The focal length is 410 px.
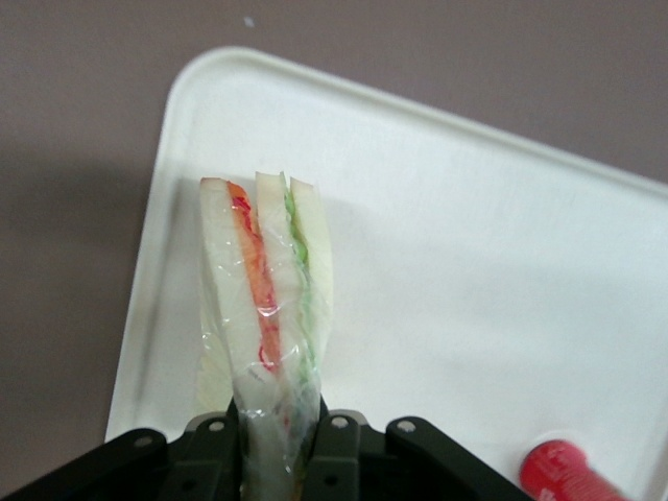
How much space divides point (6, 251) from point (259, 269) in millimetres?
155

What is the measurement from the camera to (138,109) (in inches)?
7.95

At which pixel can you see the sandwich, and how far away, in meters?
(267,314), 0.131 meters

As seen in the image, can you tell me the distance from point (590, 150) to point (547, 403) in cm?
17.0

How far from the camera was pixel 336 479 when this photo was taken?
86 mm

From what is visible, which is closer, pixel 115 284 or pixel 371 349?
pixel 115 284

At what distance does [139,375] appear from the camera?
0.223 metres

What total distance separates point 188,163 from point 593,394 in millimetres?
305

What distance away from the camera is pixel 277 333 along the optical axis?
0.426 feet

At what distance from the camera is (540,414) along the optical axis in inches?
10.95

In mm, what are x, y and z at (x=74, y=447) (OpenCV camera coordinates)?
(-147, 108, 226)

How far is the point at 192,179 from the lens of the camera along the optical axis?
21.1 centimetres

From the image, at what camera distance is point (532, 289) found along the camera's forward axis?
0.850 feet

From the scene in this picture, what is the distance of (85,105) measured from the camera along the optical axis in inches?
7.78

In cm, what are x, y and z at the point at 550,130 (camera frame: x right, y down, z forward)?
(12.8, -7.5, 24.2)

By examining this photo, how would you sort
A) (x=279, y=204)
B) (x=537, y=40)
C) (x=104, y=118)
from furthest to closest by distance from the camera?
(x=537, y=40) > (x=104, y=118) > (x=279, y=204)

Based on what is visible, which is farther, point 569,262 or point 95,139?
point 569,262
